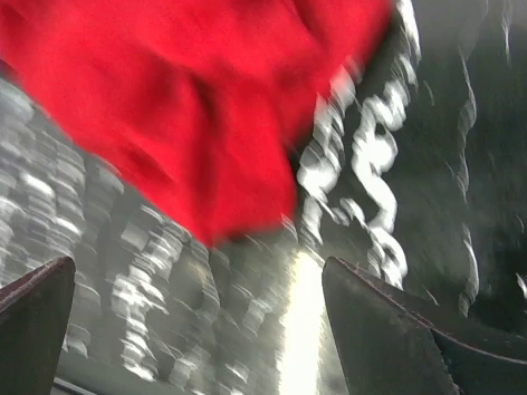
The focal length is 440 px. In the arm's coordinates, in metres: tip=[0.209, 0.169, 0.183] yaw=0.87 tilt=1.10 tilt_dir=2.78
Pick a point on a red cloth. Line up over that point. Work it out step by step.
Red cloth: pixel (183, 70)
Spot straight below the gripper: (346, 268)
Error right in the image ≈ -0.109 m
Error up in the image ≈ 0.158 m
Image right, in the arm's axes = (cos(yaw), sin(yaw)) = (cos(0.87), sin(0.87)) = (0.645, 0.764)
Image up, in the arm's axes = (-sin(yaw), cos(yaw)) = (-0.764, 0.645)
Move = error right × image right + error up × image up = -0.109 × (0.645, 0.764) + 0.158 × (-0.764, 0.645) = (-0.191, 0.019) m
Goal = tip + move = (0.209, 0.169) + (-0.191, 0.019) = (0.018, 0.188) m
Length of the move = √((-0.191)² + 0.019²) = 0.192 m
Lined up before the move (within 0.02 m)? 0.192 ≥ 0.02, so no
